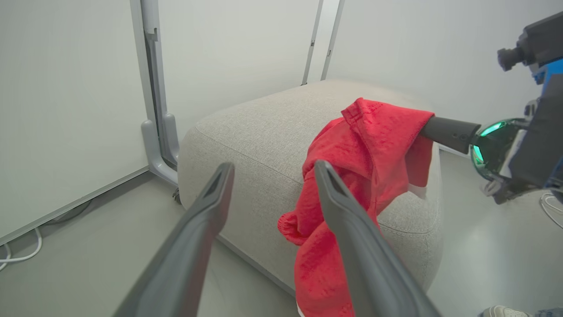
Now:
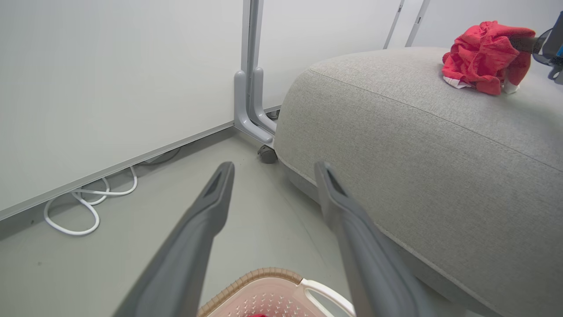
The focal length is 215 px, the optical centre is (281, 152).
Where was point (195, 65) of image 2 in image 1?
[92, 124]
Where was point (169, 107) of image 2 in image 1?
[68, 167]
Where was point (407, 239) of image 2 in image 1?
[279, 270]
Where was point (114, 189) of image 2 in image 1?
[16, 255]
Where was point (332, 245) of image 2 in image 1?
[236, 280]
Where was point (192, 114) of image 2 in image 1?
[97, 168]
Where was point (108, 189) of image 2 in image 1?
[9, 256]
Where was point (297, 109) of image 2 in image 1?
[185, 163]
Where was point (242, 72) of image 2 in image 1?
[149, 121]
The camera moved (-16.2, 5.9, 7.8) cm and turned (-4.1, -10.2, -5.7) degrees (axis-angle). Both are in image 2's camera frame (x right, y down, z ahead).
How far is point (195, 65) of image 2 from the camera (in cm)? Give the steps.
Same point in image 1: (92, 124)
Lens distortion: too large to triangulate
Depth by eye ≈ 52.7 cm
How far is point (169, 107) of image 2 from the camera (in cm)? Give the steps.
Same point in image 1: (68, 167)
Lens distortion: too large to triangulate
Depth by eye ≈ 52.8 cm
